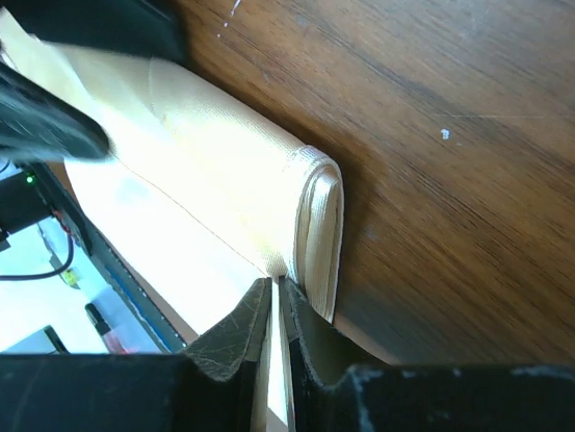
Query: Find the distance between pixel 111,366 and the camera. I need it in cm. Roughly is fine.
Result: Its depth is about 3 centimetres.
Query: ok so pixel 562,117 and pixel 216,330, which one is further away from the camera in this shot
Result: Pixel 216,330 is further.
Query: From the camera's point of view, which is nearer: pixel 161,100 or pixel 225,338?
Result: Pretty sure it's pixel 225,338.
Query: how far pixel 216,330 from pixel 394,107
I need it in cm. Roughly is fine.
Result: I get 6 centimetres.
